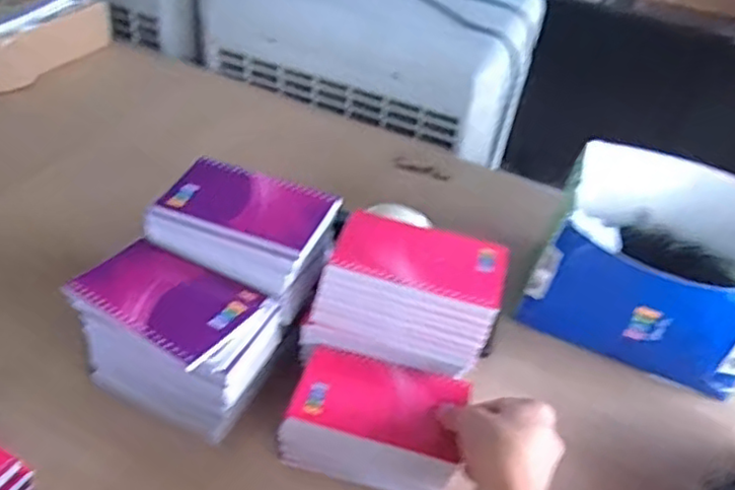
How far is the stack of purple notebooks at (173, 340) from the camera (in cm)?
54.0
